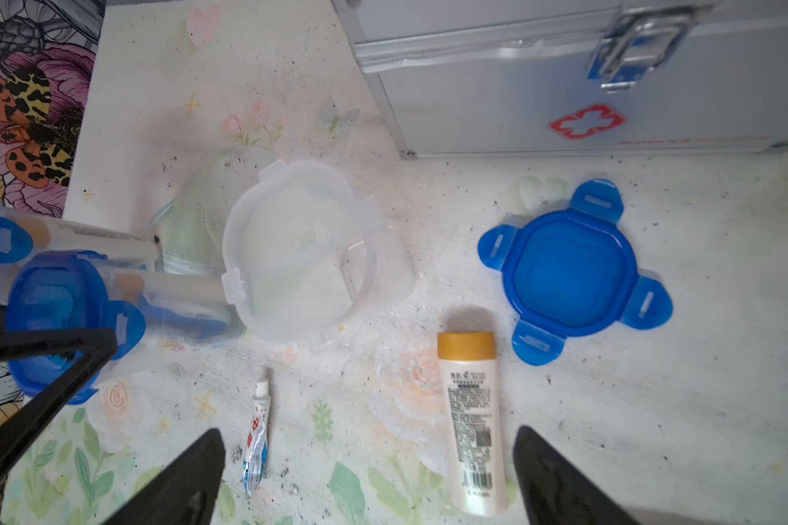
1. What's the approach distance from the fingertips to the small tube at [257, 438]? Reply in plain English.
Depth-wise, along the approach, the small tube at [257, 438] lies in front of the fingers by 12.5 cm.
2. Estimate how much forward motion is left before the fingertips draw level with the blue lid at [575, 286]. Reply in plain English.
Along where the gripper points, the separation between its tips and the blue lid at [575, 286] is 13.1 cm.
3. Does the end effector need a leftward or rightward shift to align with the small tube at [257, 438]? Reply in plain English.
To bring the tool in line with the small tube at [257, 438], nudge it left.
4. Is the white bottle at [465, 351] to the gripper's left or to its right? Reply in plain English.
Horizontally, the white bottle at [465, 351] is offset from the gripper to the right.
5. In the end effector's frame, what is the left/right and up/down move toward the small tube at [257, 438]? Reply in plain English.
The alignment correction needed for the small tube at [257, 438] in the end effector's frame is 10.5 cm to the left and 17.3 cm down.
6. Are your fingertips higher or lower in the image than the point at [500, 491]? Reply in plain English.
The fingertips are higher in the image.
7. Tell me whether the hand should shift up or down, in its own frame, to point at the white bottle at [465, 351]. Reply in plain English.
For pointing at the white bottle at [465, 351], the required vertical shift in the gripper's frame is down.
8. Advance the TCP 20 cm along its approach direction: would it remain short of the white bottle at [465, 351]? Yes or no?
No.
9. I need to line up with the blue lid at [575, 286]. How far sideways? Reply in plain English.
Lining my fingers up with the blue lid at [575, 286] takes a sideways move of 15.2 cm to the right.
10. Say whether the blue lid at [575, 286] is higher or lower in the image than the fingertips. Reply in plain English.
The blue lid at [575, 286] is higher in the image.
